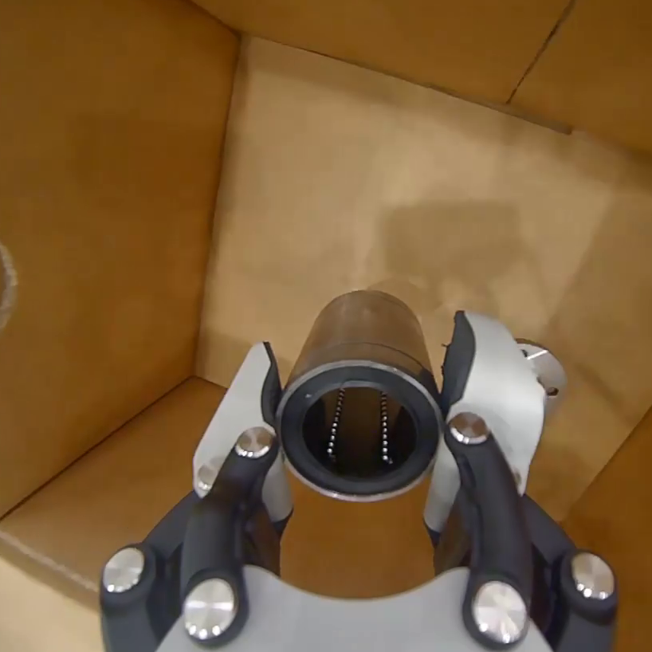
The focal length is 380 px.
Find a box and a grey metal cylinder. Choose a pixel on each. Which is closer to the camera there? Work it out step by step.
Box: at (119, 188), depth ≈ 15.9 cm
Grey metal cylinder: at (360, 402), depth ≈ 12.0 cm
Compare the depths: 12.0 < 15.9
Closer: grey metal cylinder
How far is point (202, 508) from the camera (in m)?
0.072
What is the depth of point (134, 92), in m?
0.146
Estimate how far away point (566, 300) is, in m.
0.208
